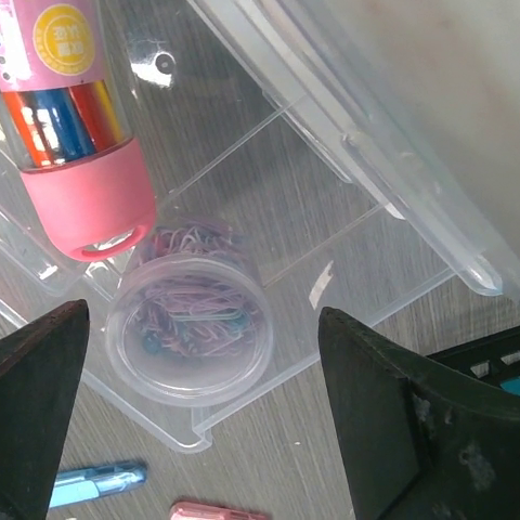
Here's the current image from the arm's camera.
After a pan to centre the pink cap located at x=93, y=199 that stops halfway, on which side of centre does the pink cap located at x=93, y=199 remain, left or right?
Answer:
left
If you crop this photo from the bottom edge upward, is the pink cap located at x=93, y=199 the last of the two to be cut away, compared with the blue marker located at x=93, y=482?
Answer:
yes
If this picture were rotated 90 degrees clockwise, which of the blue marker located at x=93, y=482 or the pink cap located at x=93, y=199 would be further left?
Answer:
the blue marker
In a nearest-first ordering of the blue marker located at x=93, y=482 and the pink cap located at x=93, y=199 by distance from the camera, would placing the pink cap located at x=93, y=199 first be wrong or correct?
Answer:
correct
